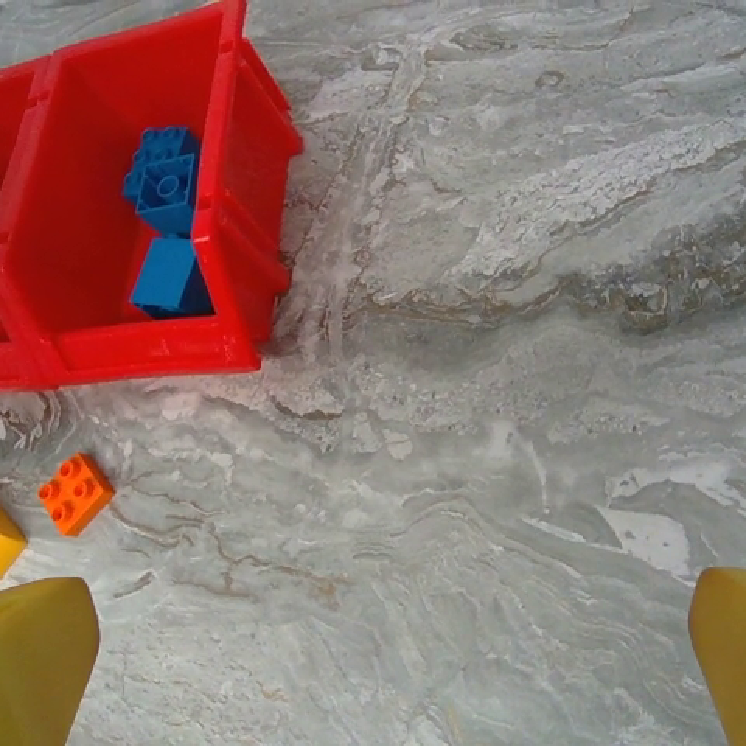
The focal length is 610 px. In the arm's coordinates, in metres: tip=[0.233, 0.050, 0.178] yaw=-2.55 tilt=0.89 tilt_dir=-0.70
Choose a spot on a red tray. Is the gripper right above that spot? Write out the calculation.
Red tray: pixel (62, 247)
Spot straight below the gripper: (527, 617)
Offset right in the picture: about -0.213 m
Offset up in the picture: about 0.183 m
Picture right, in the arm's axes = (cos(yaw), sin(yaw)) = (cos(-2.55), sin(-2.55)) = (-0.830, -0.558)
Picture up, in the arm's axes = (-sin(yaw), cos(yaw)) = (0.558, -0.830)
Move = offset right * picture right + offset up * picture up = -0.213 * (-0.830, -0.558) + 0.183 * (0.558, -0.830) = (0.279, -0.033) m
New position = tip + move = (0.233, 0.050) + (0.279, -0.033) = (0.512, 0.017) m
Distance to move = sqrt(0.279^2 + (-0.033)^2) = 0.281 m
Lined up (within 0.02 m)? 0.281 >= 0.02, so no
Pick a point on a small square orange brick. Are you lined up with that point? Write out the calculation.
Small square orange brick: pixel (80, 490)
Spot straight below the gripper: (527, 617)
Offset right in the picture: about -0.220 m
Offset up in the picture: about 0.066 m
Picture right, in the arm's axes = (cos(yaw), sin(yaw)) = (cos(-2.55), sin(-2.55)) = (-0.830, -0.558)
Picture up, in the arm's axes = (-sin(yaw), cos(yaw)) = (0.558, -0.830)
Move = offset right * picture right + offset up * picture up = -0.220 * (-0.830, -0.558) + 0.066 * (0.558, -0.830) = (0.219, 0.068) m
New position = tip + move = (0.233, 0.050) + (0.219, 0.068) = (0.452, 0.118) m
Distance to move = sqrt(0.219^2 + 0.068^2) = 0.229 m
Lined up (within 0.02 m)? 0.229 >= 0.02, so no
